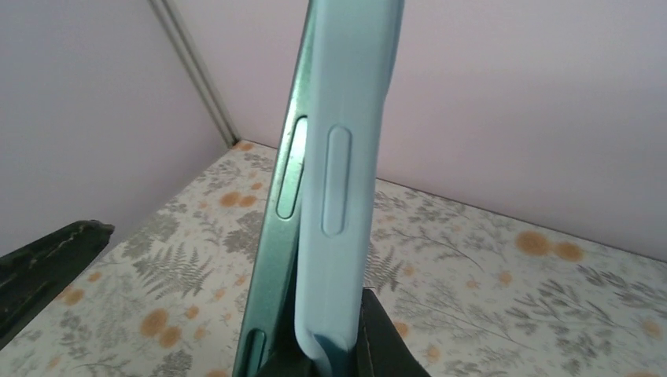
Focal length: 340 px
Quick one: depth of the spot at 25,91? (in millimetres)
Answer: Somewhere near 494 millimetres.
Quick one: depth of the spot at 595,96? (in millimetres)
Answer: Somewhere near 320 millimetres.
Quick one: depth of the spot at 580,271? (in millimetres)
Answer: Somewhere near 399 millimetres.
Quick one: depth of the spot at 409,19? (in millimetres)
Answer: Somewhere near 371 millimetres.
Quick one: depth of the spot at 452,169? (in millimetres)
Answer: Somewhere near 488 millimetres.
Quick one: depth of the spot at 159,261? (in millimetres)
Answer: Somewhere near 554 millimetres.
